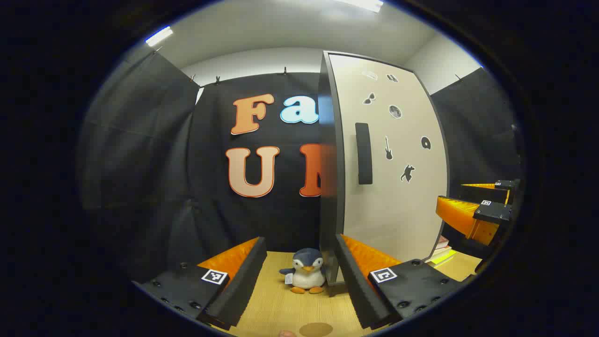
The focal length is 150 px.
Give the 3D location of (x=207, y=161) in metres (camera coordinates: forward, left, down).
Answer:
(0.833, 0.579, -0.073)

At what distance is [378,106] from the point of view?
0.311m

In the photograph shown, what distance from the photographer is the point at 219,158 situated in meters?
0.834

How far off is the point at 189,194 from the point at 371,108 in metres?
1.036

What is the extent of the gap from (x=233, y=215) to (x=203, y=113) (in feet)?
2.713

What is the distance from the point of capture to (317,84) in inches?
34.76

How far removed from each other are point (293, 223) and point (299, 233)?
78 mm

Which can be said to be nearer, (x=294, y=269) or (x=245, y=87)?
(x=294, y=269)

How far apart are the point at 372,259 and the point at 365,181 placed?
0.687 feet

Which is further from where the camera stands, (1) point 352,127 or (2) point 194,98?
(2) point 194,98

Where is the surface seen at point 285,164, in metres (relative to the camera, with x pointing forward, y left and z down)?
(0.787, 0.065, -0.041)

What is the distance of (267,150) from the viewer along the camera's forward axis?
797 mm

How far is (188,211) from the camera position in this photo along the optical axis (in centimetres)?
71.4

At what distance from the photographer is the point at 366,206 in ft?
0.996

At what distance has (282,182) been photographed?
30.63 inches

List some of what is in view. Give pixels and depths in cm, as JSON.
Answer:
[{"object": "penguin toy", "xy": [305, 271], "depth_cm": 38.9}]

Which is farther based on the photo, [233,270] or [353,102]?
[353,102]

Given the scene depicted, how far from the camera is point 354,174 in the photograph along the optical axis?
31.0 cm
